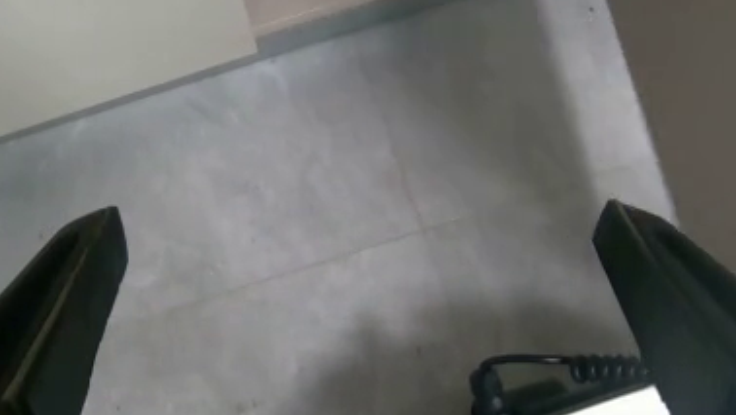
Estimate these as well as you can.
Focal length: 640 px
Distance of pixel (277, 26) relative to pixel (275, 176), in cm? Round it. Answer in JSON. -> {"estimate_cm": 18}
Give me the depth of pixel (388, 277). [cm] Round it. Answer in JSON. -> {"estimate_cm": 74}
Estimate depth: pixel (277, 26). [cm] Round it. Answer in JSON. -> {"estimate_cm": 67}
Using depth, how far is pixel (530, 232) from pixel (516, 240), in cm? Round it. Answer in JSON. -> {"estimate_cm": 2}
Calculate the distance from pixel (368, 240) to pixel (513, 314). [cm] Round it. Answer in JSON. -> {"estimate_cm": 18}
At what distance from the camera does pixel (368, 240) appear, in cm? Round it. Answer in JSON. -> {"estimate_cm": 75}
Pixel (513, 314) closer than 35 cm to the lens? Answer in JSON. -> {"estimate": false}
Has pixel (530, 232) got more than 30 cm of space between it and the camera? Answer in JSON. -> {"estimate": true}
